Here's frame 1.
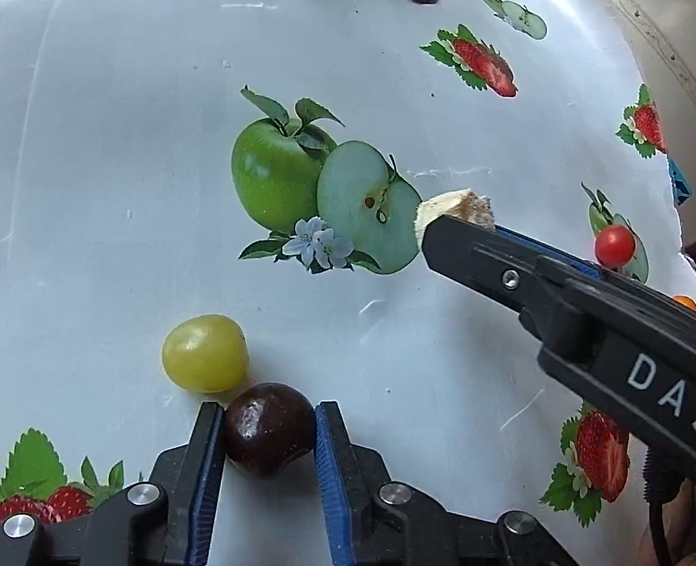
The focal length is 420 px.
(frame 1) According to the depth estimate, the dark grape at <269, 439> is 10.6 cm from the camera.
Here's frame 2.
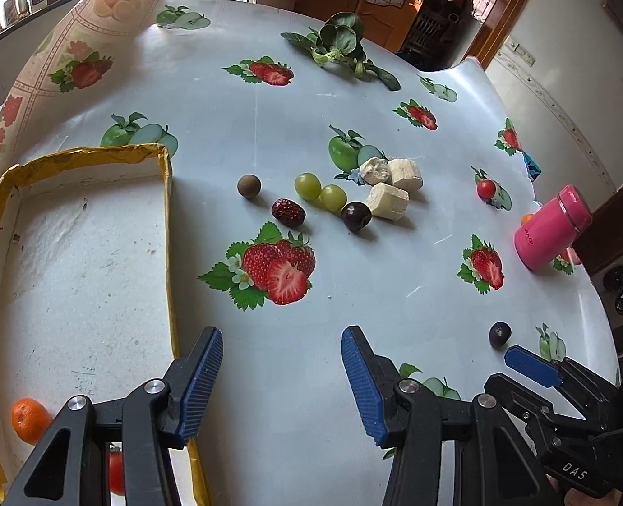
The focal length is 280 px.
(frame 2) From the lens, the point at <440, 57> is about 214.2 cm away.
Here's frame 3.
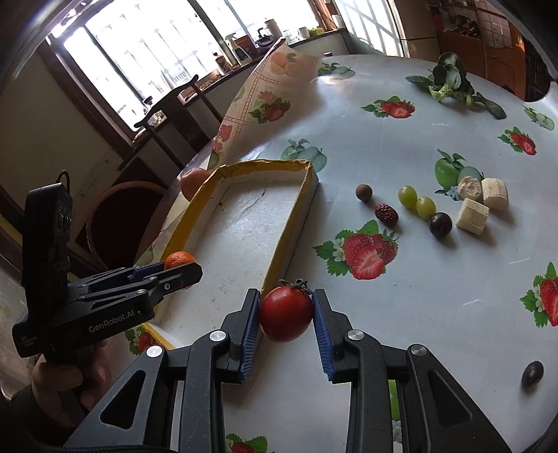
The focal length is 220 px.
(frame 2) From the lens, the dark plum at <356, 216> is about 25.1 cm away.
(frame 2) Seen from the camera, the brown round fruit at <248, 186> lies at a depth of 23.3 cm.
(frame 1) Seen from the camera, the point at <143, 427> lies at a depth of 11.1 cm.
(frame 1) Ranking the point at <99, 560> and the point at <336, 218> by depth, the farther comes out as the point at <336, 218>.
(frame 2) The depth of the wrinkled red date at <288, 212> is 23.4 cm.
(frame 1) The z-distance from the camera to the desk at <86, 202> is 12.2 cm.
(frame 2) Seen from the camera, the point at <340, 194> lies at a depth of 25.7 cm.
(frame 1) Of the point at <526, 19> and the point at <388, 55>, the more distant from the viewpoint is the point at <526, 19>.
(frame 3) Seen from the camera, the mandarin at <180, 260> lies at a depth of 18.7 cm.
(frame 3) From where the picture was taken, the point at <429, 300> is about 16.5 cm away.
